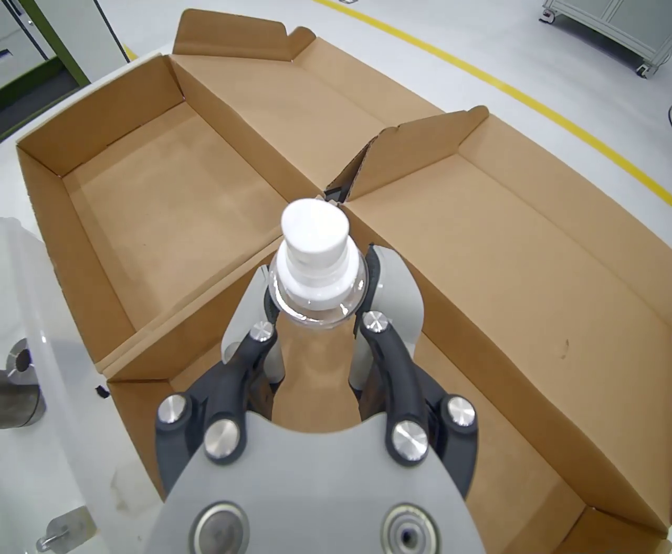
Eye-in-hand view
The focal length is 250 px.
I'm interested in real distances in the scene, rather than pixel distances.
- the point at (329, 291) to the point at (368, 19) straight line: 235.8 centimetres
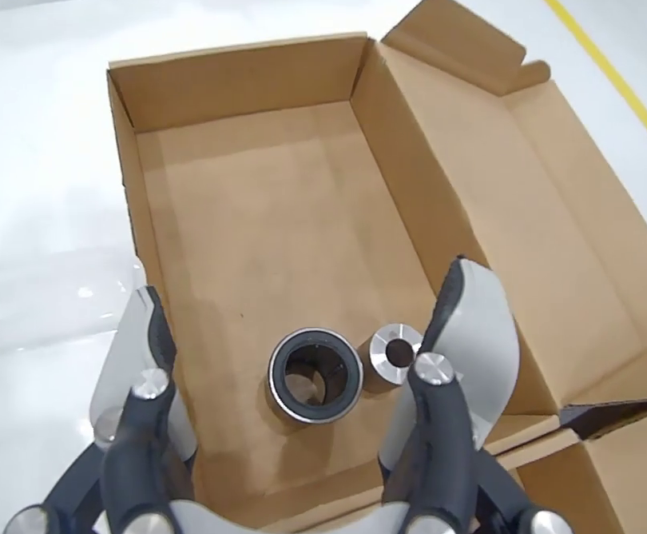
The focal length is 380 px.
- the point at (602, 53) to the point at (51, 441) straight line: 224.9 centimetres
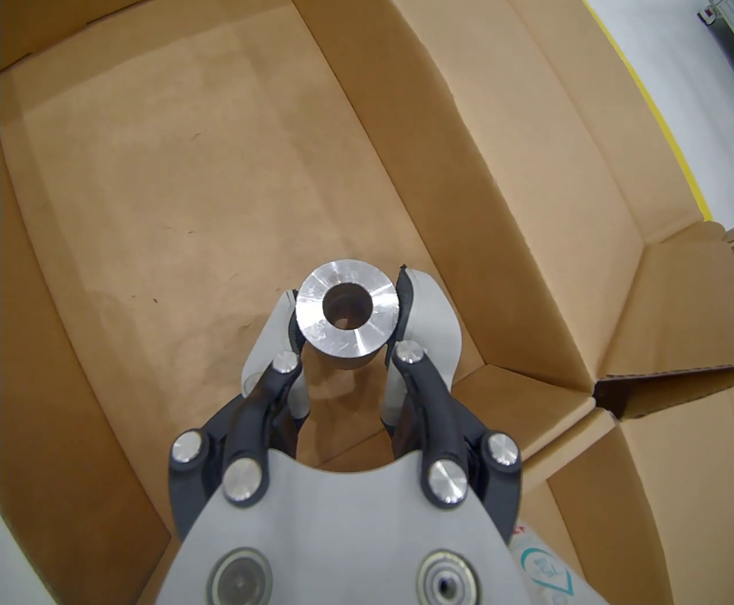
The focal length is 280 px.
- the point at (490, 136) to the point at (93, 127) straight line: 21.5 centimetres
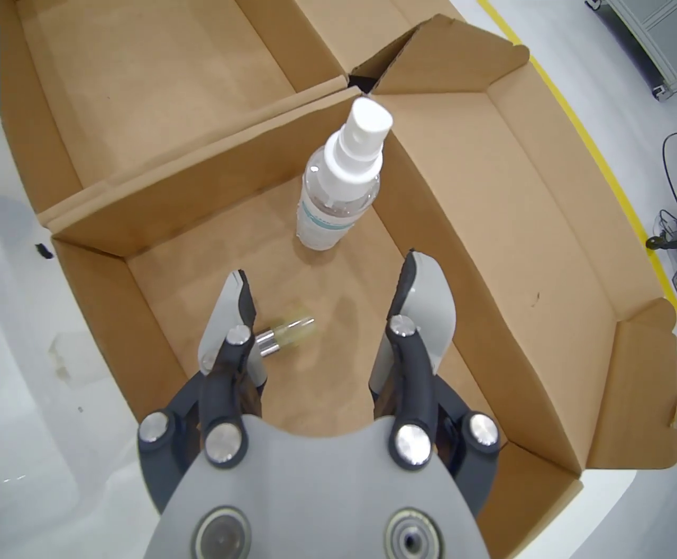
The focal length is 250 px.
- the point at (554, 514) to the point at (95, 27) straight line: 56.1 centimetres
